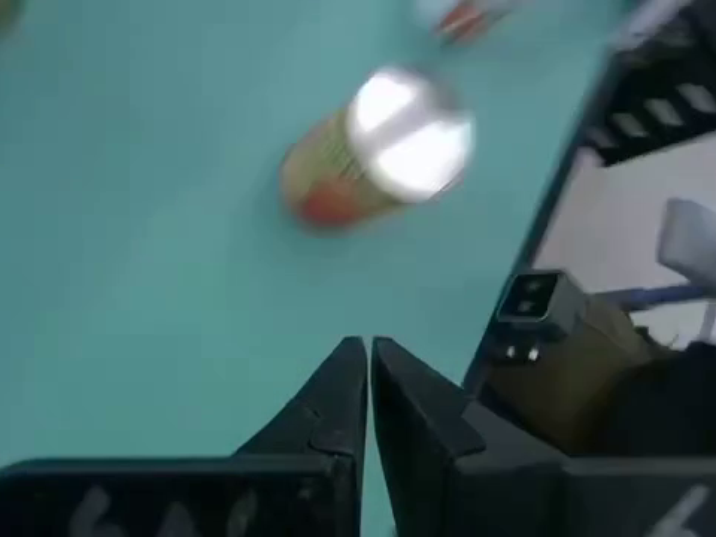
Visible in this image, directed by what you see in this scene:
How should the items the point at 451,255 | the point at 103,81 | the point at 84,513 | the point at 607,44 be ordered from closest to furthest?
the point at 84,513
the point at 103,81
the point at 451,255
the point at 607,44

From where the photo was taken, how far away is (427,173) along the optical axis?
0.808ft

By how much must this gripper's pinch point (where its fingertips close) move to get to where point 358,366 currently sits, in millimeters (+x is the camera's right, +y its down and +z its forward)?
(-2, -2, -22)

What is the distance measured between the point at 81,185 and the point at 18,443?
5.26 inches

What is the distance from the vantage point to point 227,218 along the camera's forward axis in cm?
28.8

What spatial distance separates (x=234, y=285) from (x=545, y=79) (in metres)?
0.359

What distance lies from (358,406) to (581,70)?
1.720 ft

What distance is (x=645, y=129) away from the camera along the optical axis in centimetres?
67.5

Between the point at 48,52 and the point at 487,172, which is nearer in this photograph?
the point at 48,52

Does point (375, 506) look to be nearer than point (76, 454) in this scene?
No

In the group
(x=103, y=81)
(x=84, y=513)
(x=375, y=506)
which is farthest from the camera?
(x=375, y=506)

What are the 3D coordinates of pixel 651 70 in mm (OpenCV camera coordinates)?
(354, -240, 609)

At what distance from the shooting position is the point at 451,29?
362mm

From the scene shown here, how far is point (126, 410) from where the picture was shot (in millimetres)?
247

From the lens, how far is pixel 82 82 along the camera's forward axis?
0.836 ft

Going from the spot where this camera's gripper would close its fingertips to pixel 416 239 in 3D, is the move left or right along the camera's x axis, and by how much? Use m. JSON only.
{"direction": "right", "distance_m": 0.040}

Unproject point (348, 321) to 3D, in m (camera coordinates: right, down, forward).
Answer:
(-0.007, 0.035, 0.324)

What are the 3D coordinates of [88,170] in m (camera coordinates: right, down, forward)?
(-0.146, -0.053, 0.251)

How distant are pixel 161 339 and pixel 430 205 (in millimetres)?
217

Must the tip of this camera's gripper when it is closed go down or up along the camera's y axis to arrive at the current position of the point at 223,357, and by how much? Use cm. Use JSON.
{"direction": "down", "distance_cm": 3.2}

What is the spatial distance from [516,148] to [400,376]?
1.293 ft

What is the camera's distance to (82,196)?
249 mm

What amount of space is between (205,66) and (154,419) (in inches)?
8.32

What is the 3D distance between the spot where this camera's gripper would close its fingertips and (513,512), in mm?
67

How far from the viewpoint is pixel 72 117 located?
250mm

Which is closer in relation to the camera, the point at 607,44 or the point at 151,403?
the point at 151,403

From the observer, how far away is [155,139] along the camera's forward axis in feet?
0.892
